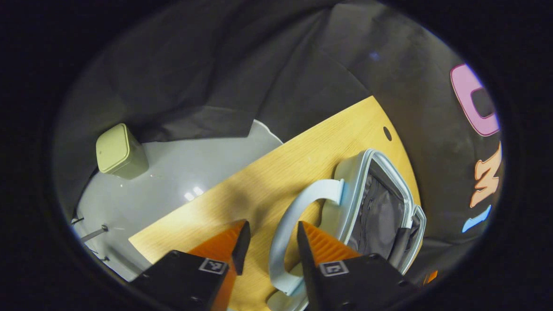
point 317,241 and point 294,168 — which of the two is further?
point 294,168

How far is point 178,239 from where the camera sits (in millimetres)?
118

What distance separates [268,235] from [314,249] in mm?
90

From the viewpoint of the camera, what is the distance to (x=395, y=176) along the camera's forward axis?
20.8 cm

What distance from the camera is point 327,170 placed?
0.761 ft

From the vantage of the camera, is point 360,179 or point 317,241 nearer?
point 317,241

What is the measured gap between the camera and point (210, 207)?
14.9 cm

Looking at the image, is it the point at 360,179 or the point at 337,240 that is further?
the point at 360,179

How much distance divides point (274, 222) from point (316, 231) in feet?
0.226

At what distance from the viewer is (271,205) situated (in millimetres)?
177

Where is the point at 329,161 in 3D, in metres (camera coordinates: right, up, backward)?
(0.088, -0.010, -0.241)

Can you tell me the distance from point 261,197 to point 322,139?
0.499ft

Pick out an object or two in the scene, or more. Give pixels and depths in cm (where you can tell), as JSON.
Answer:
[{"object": "suitcase", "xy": [352, 180], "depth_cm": 17.2}, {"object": "green bin", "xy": [119, 154]}]

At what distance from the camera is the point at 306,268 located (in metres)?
0.075

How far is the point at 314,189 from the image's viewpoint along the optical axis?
0.157 meters

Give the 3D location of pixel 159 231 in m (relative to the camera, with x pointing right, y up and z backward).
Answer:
(-0.135, -0.095, -0.111)

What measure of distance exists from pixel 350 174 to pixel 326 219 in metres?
0.077

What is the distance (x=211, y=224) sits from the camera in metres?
0.142
